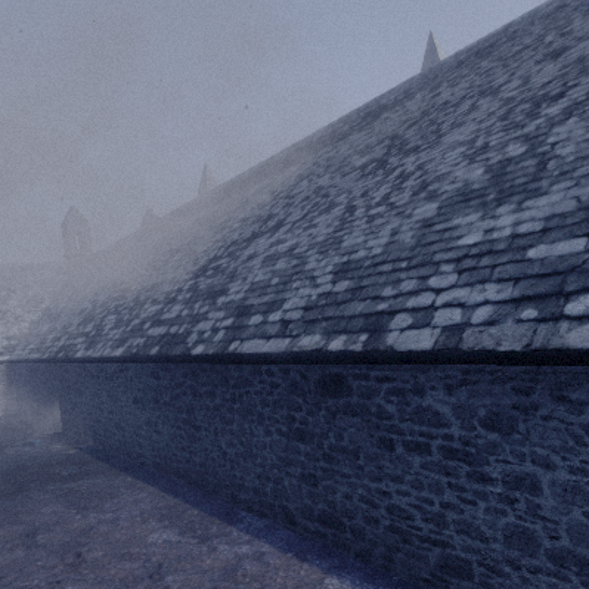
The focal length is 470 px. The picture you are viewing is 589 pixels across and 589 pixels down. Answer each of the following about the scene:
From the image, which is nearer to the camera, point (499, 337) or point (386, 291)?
point (499, 337)

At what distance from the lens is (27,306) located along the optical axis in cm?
2735

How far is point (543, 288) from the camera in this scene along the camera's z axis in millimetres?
4896

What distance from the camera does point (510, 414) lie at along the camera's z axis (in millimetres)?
4771

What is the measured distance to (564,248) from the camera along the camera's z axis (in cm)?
512

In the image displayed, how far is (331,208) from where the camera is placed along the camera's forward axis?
9908mm

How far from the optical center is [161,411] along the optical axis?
10.5 m

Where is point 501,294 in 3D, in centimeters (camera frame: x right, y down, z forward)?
(213, 2, 519)

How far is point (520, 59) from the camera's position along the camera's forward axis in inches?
376

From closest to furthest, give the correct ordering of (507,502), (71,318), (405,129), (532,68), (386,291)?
(507,502) → (386,291) → (532,68) → (405,129) → (71,318)

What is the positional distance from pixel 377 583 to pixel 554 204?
16.3 feet

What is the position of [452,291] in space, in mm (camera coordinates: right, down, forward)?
(1798, -12, 5692)

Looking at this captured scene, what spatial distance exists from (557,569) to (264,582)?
11.1 ft

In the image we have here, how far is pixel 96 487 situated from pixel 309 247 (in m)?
7.30

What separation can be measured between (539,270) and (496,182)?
6.91 ft

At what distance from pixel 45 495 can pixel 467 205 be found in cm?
1041

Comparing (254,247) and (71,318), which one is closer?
(254,247)

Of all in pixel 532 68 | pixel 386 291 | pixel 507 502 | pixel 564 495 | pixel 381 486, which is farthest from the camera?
pixel 532 68

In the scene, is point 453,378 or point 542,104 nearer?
point 453,378

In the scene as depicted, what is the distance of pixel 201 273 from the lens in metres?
12.5

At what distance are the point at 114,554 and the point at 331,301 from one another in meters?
5.24

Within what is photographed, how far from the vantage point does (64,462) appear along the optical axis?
12.7m

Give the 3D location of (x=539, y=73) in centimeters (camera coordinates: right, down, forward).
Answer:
(396, -359, 849)
